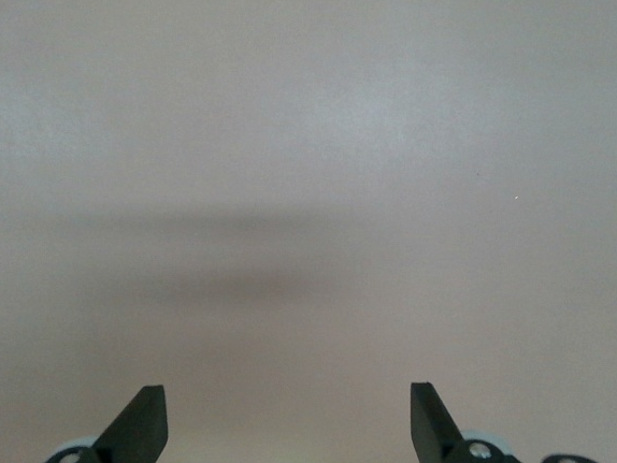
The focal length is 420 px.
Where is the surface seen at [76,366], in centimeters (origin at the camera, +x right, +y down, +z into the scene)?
(-36.1, 21.1, 64.6)

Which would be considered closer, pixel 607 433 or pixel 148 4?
pixel 148 4

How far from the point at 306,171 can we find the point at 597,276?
459mm

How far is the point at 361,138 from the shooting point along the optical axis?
0.58 m

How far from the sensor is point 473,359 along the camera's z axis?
2.070ft

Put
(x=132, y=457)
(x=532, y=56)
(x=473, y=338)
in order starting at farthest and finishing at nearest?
(x=473, y=338), (x=532, y=56), (x=132, y=457)

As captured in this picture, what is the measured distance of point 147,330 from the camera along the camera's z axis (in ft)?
2.07

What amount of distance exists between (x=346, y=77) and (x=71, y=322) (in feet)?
1.79

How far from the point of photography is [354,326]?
626 mm

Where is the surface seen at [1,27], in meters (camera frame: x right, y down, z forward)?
(-0.411, -0.273, 0.566)

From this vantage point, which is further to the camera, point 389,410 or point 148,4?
point 389,410

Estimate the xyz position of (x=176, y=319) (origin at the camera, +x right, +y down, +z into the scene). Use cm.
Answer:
(-19.9, 13.3, 62.9)

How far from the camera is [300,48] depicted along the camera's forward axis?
0.56 m

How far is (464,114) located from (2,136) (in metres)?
0.65

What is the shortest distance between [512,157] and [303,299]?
0.36 metres

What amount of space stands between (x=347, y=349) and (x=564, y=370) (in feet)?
1.12

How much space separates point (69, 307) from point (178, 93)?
0.36 m

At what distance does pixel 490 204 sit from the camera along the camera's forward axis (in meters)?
0.59

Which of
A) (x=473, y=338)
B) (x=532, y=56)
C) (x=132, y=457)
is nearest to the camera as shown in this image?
(x=132, y=457)

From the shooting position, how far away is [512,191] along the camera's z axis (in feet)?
1.93

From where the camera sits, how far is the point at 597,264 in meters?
0.60

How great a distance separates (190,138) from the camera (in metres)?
0.58

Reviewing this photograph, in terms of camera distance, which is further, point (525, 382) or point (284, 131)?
point (525, 382)
